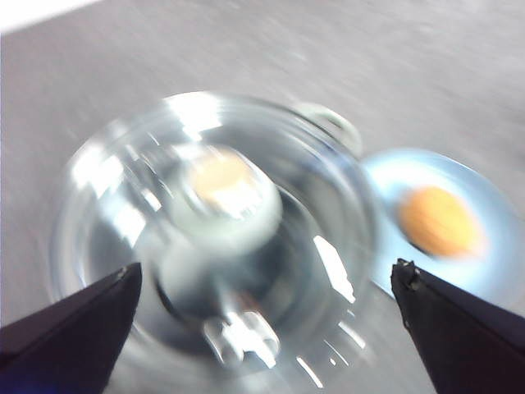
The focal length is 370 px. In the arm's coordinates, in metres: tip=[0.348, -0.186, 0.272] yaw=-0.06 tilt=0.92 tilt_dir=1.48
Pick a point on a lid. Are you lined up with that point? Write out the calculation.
Lid: at (217, 238)
Spot straight below the gripper: (256, 373)
Offset right in the image: about -0.030 m
Offset up in the image: about 0.059 m
Image right, in the arm's axes = (cos(yaw), sin(yaw)) = (cos(-0.06), sin(-0.06)) = (0.998, -0.060)
Image up, in the arm's axes = (-sin(yaw), cos(yaw)) = (0.060, 0.998)
Move = offset right * image right + offset up * image up = -0.030 * (0.998, -0.060) + 0.059 * (0.060, 0.998) = (-0.026, 0.061) m
Goal = tip + move = (0.348, -0.186) + (-0.026, 0.061) = (0.322, -0.125) m
Length of the move = sqrt((-0.026)^2 + 0.061^2) = 0.066 m
Lined up (within 0.02 m)? 0.066 >= 0.02, so no
